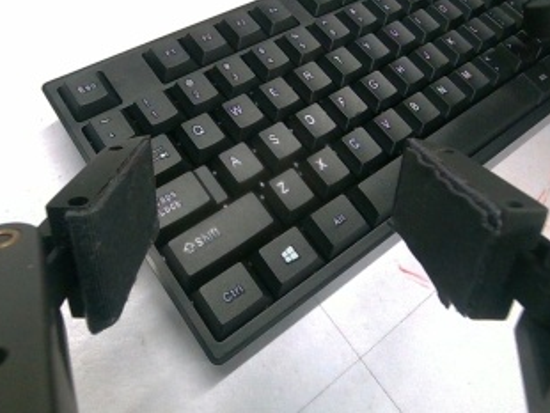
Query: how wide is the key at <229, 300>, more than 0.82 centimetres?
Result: yes
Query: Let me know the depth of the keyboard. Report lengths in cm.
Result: 16.0 centimetres
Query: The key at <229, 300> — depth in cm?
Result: 12.4 centimetres
